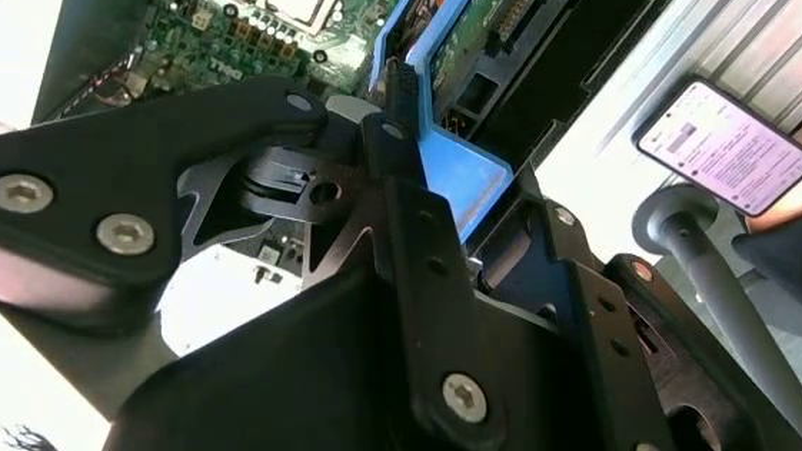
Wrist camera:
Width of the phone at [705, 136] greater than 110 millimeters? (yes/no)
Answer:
no
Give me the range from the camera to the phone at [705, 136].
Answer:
48.7 centimeters
